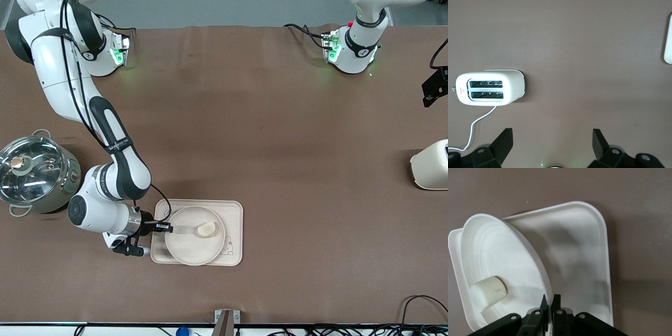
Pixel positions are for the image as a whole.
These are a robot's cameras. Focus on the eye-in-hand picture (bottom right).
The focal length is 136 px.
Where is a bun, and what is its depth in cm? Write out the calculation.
Pixel: (488, 292)
Opposite edges: (479, 280), (496, 303)
Span in pixels = √((496 - 479)² + (303 - 280)²) = 29 px
Physical span ≈ 3.9 cm
Depth = focal length × physical span / span in pixels = 136 × 3.9 / 29 = 18.3 cm
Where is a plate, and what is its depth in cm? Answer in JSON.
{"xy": [496, 258], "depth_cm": 19.1}
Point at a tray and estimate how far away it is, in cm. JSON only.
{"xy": [588, 255], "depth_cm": 15.9}
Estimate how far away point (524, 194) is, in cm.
19.0
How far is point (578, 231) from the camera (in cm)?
15.9
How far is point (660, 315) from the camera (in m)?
0.141
